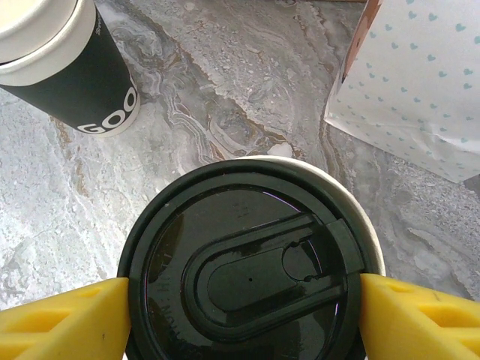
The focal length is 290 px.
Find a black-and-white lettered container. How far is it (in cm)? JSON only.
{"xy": [62, 64], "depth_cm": 15.9}
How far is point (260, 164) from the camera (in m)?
0.110
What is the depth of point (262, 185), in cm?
10.5
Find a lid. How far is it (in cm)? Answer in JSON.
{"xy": [242, 260], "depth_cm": 9.7}
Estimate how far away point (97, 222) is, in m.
0.233
